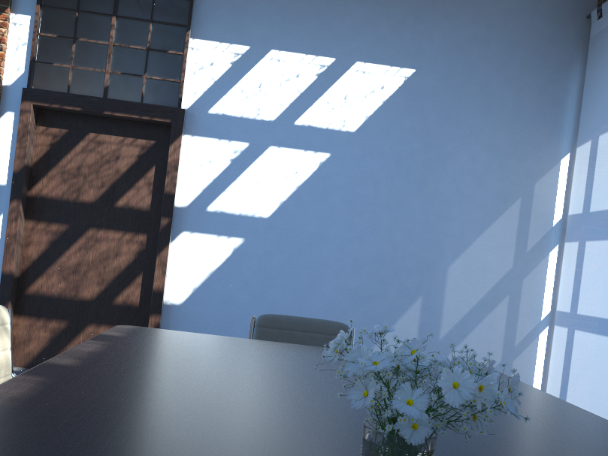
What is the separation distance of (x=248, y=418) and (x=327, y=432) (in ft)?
0.64

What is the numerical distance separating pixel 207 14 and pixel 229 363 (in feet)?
14.4

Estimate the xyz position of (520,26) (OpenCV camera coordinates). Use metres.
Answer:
(1.97, -1.83, 6.26)

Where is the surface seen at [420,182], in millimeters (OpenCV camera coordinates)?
(1055, -412, 6111)

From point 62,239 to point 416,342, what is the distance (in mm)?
5374

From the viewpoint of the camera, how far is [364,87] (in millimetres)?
6106

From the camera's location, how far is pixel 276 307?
5.94m

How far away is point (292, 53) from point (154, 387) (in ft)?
15.5

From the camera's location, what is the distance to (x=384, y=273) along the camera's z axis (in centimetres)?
604

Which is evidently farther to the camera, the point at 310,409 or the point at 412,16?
the point at 412,16

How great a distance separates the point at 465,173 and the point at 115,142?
3.17 meters

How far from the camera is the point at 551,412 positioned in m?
2.17

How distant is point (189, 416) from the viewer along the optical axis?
153cm

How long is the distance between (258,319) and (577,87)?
14.1 feet

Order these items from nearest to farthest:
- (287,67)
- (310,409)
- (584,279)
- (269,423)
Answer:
(269,423), (310,409), (584,279), (287,67)

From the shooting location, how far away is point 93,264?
19.3 ft

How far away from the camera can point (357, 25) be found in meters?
6.13

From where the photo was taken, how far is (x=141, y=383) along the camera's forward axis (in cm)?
184

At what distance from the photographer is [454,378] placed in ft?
3.07

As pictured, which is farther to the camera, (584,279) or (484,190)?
(484,190)

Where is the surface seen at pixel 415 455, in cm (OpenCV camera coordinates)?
(17, 35, 101)

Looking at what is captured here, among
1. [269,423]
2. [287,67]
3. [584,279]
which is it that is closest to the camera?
[269,423]
